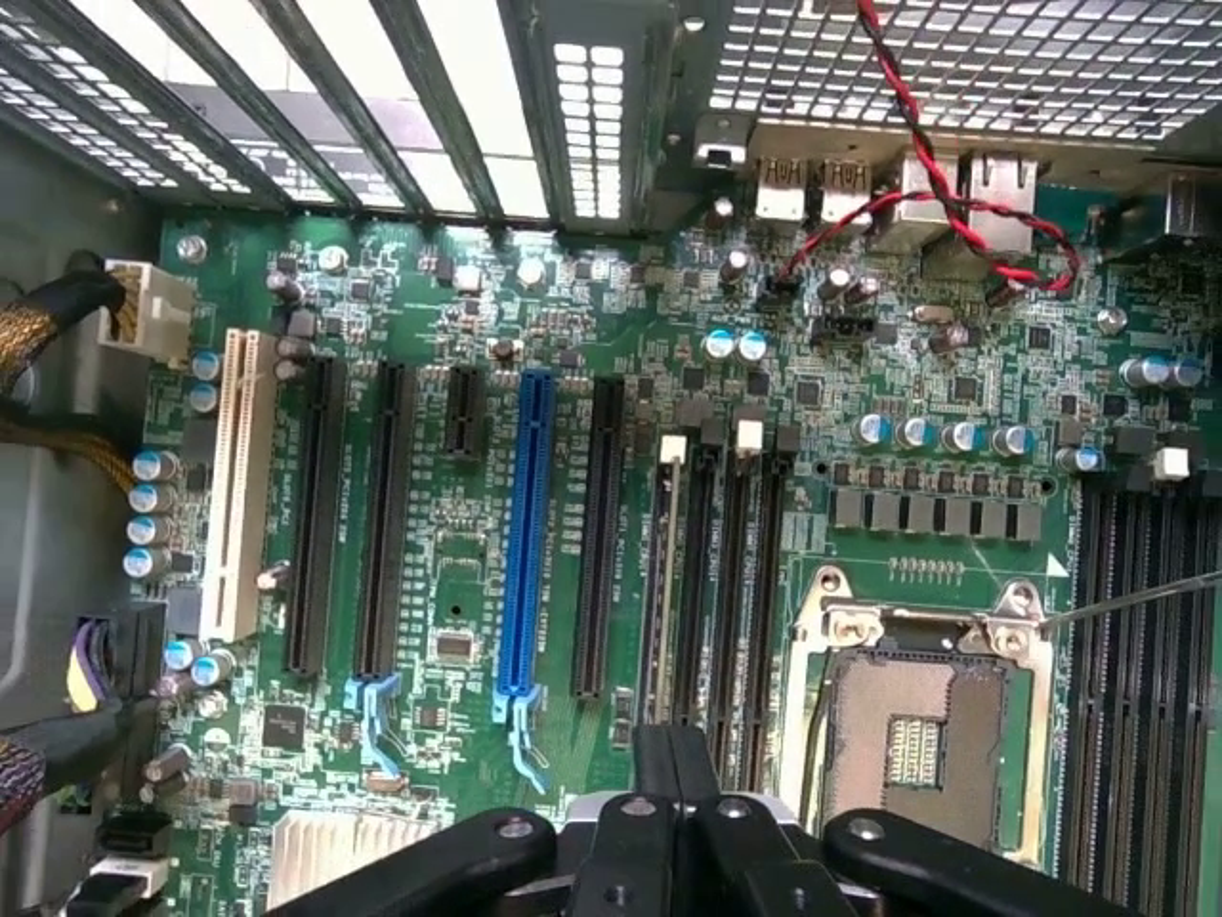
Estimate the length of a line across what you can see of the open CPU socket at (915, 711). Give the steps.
Physical span ≈ 7.6 cm
Edges: (788, 701), (1047, 722)
Apparent span = √((1047 - 788)² + (722 - 701)²) = 260 px
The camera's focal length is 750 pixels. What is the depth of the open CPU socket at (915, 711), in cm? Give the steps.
Depth = focal length × physical span / apparent span = 750 × 7.6 / 260 = 21.9 cm
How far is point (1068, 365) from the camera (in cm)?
21.9
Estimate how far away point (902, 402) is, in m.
0.219
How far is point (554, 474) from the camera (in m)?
0.219
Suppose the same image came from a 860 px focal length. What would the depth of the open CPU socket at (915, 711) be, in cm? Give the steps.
Depth = focal length × physical span / apparent span = 860 × 7.6 / 260 = 25.1 cm
